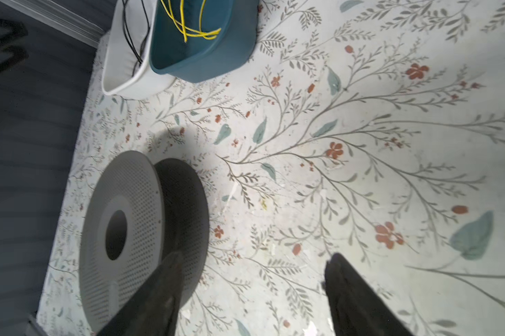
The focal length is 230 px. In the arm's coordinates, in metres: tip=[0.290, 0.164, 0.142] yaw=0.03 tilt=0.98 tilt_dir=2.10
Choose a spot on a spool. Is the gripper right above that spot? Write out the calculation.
Spool: at (144, 205)
Spot straight below the gripper: (343, 243)
Error right in the image ≈ -0.197 m
Error up in the image ≈ 0.035 m
Image right, in the arm's axes = (cos(yaw), sin(yaw)) = (cos(0.03), sin(0.03)) = (1.000, 0.030)
Image up, in the arm's axes = (-sin(yaw), cos(yaw)) = (-0.030, 1.000)
Move = error right × image right + error up × image up = -0.197 × (1.000, 0.030) + 0.035 × (-0.030, 1.000) = (-0.198, 0.029) m
Target = tip + move = (0.290, 0.164) + (-0.198, 0.029) = (0.092, 0.193) m
Length of the move = √((-0.198)² + 0.029²) = 0.200 m
Lined up (within 0.02 m)? 0.200 ≥ 0.02, so no
